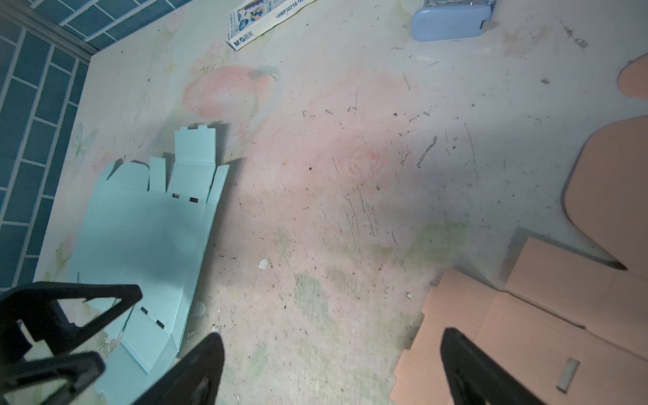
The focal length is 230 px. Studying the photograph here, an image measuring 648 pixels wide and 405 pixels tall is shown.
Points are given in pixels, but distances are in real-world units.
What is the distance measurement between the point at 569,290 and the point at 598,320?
0.065 feet

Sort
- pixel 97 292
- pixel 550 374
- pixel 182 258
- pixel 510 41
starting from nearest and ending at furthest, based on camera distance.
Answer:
1. pixel 550 374
2. pixel 510 41
3. pixel 97 292
4. pixel 182 258

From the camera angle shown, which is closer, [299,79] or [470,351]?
[470,351]

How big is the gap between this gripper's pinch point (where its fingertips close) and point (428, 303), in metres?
0.097

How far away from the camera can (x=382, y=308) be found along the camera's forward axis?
18.7cm

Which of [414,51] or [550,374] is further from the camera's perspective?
[414,51]

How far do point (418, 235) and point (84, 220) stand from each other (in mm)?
555

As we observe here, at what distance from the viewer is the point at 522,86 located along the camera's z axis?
0.574ft

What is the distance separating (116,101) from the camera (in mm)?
445

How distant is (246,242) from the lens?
0.837 ft

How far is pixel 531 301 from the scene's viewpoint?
0.495 feet

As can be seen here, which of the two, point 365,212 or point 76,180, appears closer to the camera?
point 365,212

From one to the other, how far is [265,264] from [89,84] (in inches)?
24.65

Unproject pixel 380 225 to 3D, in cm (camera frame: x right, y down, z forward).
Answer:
(4.5, 1.2, 19.9)

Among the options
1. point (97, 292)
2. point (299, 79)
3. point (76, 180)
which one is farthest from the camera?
point (76, 180)

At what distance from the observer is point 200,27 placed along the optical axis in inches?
14.60

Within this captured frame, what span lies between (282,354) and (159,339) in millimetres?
175

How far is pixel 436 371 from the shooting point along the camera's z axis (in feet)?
0.521

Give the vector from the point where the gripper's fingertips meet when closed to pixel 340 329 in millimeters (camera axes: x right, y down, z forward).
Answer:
(10, 45, 103)

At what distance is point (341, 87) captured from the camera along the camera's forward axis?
0.241 meters

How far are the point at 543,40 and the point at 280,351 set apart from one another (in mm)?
327

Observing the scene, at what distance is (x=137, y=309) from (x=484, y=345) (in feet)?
1.299

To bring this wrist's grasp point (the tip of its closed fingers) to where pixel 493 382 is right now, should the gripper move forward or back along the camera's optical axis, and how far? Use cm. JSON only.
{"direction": "back", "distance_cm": 2.9}

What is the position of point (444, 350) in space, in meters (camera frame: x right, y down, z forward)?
(0.046, 0.051, 0.091)

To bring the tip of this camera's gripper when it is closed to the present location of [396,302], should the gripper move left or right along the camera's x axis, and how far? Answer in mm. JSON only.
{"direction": "right", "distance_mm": 55}

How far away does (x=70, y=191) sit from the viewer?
458mm

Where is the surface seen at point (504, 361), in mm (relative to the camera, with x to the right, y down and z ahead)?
(115, 93, 150)
